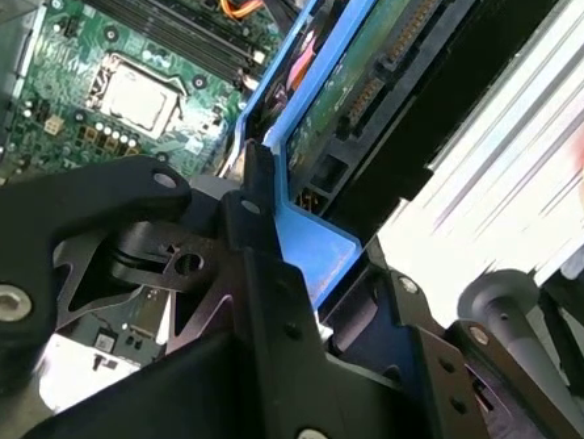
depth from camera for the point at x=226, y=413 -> 2.7 inches
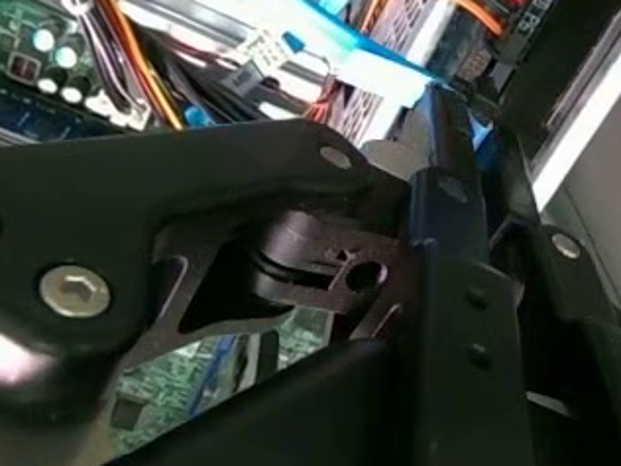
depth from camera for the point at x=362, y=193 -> 4.4 inches
